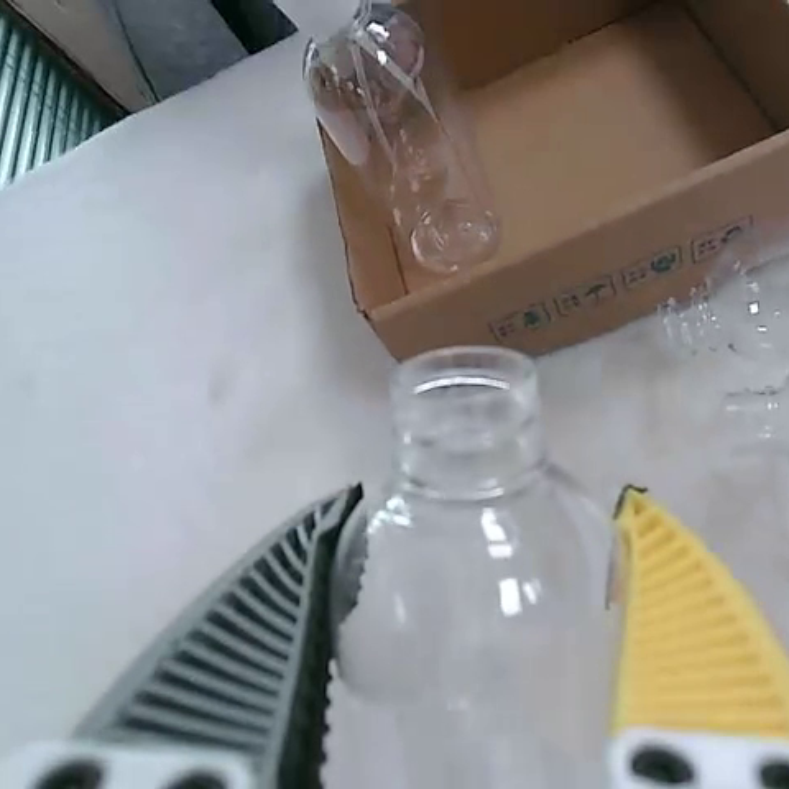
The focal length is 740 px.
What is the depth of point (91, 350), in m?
0.340
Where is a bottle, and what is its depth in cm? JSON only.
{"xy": [474, 604], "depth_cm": 9.5}
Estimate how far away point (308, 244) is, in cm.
32.7
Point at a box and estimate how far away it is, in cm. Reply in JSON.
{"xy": [646, 130], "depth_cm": 29.1}
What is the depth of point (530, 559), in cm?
9.7
